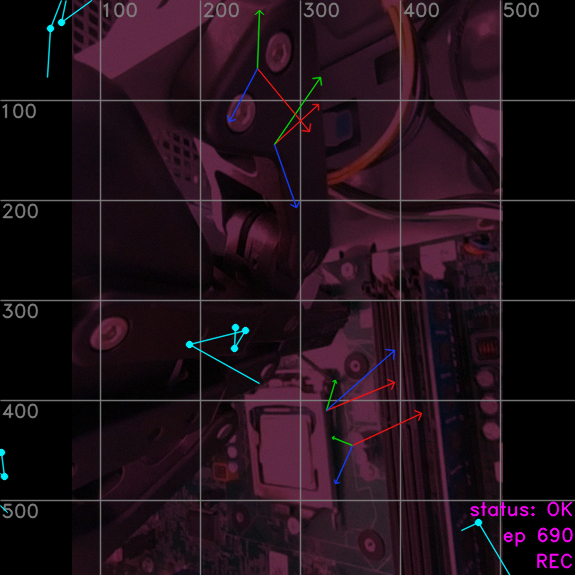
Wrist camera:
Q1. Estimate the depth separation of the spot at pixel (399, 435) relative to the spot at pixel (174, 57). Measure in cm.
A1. 10.4

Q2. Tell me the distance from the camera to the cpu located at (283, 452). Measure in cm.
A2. 20.6

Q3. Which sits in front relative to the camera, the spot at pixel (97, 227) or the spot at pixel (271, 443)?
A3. spot at pixel (97, 227)

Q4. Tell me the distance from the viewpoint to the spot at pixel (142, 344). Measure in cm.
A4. 7.2

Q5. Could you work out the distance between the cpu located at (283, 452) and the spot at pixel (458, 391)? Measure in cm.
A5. 9.0

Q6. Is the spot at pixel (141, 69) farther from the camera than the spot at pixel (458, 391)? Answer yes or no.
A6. no

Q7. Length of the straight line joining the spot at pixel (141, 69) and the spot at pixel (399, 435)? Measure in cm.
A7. 15.8

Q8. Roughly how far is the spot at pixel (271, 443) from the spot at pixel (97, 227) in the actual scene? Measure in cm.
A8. 17.1

